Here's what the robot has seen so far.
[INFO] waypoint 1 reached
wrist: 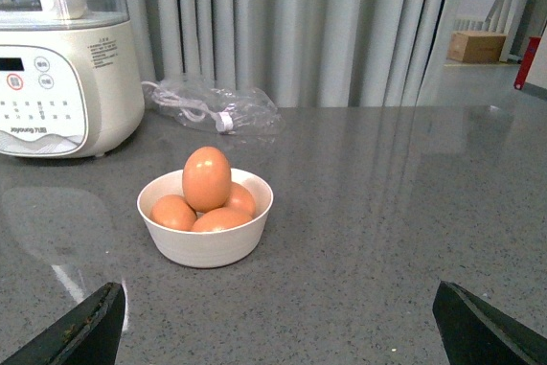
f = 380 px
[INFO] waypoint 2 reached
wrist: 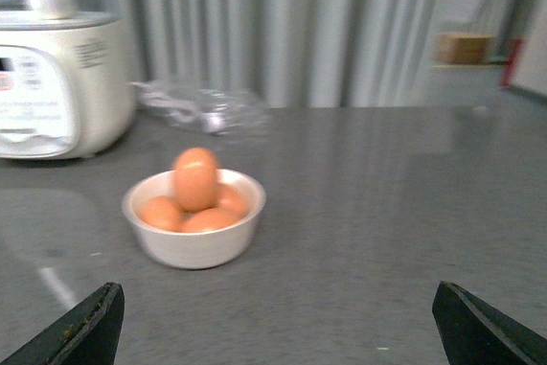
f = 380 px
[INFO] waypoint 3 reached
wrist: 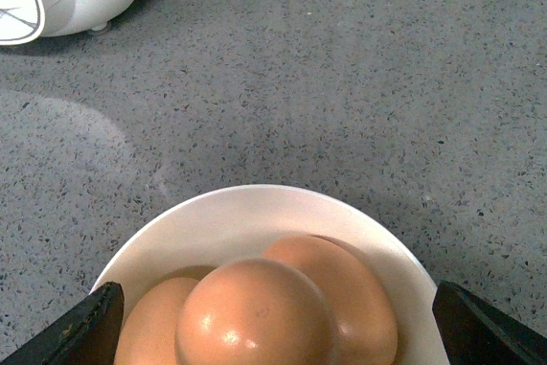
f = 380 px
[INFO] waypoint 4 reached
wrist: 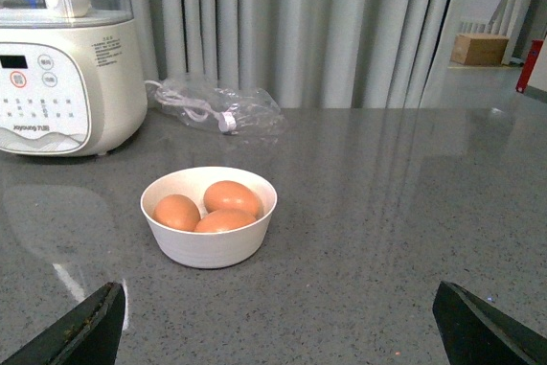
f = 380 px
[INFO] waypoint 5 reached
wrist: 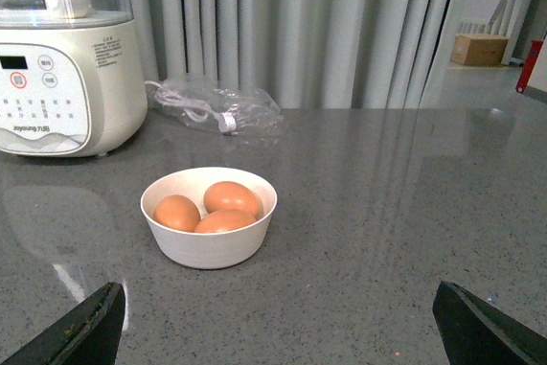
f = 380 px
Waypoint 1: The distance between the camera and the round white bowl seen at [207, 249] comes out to 301 mm.
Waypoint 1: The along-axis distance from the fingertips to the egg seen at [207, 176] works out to 213 mm.
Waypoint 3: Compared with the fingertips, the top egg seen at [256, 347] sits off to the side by 5 mm to the left.
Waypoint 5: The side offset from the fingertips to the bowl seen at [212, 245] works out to 31 mm to the left.
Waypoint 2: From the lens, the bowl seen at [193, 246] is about 296 mm away.
